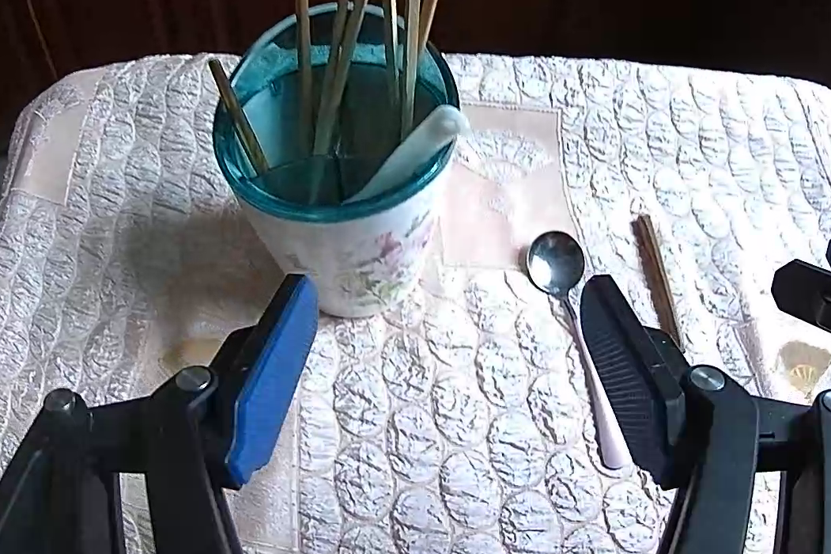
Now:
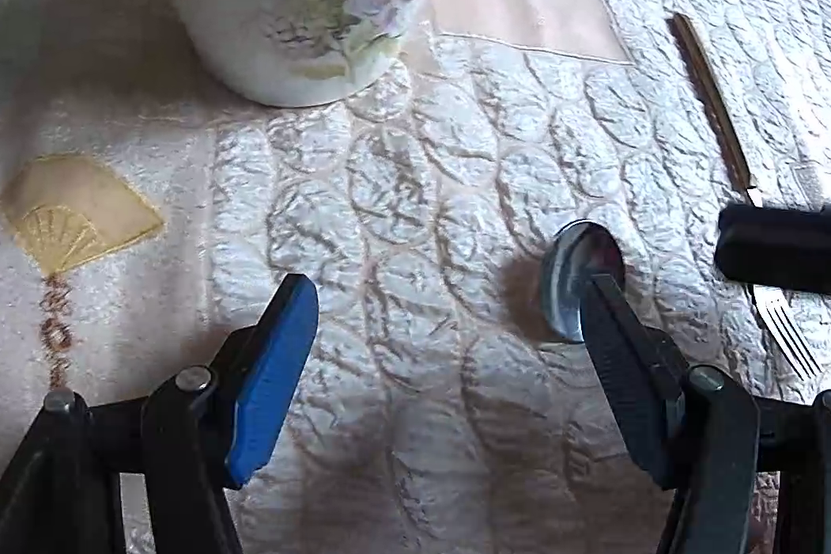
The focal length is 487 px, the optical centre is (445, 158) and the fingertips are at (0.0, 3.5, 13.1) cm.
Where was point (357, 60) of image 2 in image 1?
[385, 296]
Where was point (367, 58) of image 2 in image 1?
[391, 293]
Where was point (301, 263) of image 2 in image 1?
[351, 410]
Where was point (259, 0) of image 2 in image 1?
[323, 279]
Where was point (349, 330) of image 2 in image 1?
[375, 446]
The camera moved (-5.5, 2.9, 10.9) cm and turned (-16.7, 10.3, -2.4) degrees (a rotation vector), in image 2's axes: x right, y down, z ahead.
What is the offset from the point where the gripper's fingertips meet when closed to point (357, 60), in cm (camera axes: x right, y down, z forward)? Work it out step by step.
Same point in image 1: (385, 296)
Lens distortion: too large to triangulate
Depth ~ 16.0 cm
Right of the camera = (x - centre x) * depth / focal length = (357 - 445) * 16.0 / 487 = -2.9 cm
Down from the camera = (y - centre y) * depth / focal length = (60 - 158) * 16.0 / 487 = -3.2 cm
Offset = (right, down, depth) - fingertips = (-2.9, -3.2, 16.0) - (0.0, 3.5, 13.1) = (-2.9, -6.7, 2.9) cm
Would the fingertips close on that exact spot? no
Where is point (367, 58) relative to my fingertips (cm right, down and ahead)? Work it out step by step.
Same point in image 1: (391, 293)
Lens distortion: too large to triangulate
Depth ~ 16.3 cm
Right of the camera = (x - centre x) * depth / focal length = (367 - 445) * 16.3 / 487 = -2.6 cm
Down from the camera = (y - centre y) * depth / focal length = (58 - 158) * 16.3 / 487 = -3.3 cm
Offset = (right, down, depth) - fingertips = (-2.6, -3.3, 16.3) - (0.0, 3.5, 13.1) = (-2.6, -6.8, 3.2) cm
Would the fingertips close on that exact spot? no
